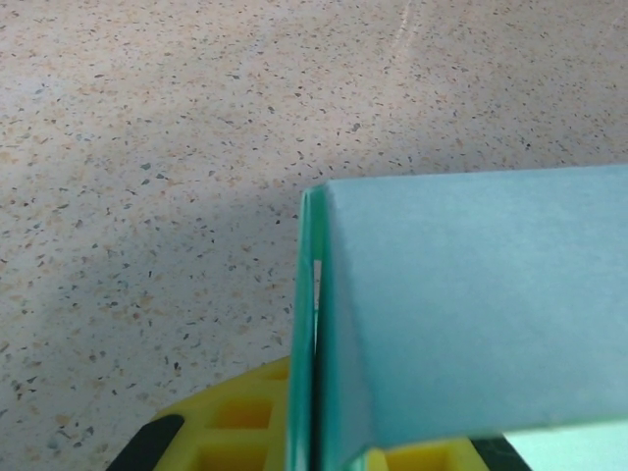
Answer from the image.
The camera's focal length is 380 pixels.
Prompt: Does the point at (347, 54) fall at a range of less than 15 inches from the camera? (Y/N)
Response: Y.

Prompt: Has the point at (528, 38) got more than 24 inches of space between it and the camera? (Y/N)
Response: N.

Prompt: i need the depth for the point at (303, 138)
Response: 7.8 inches.

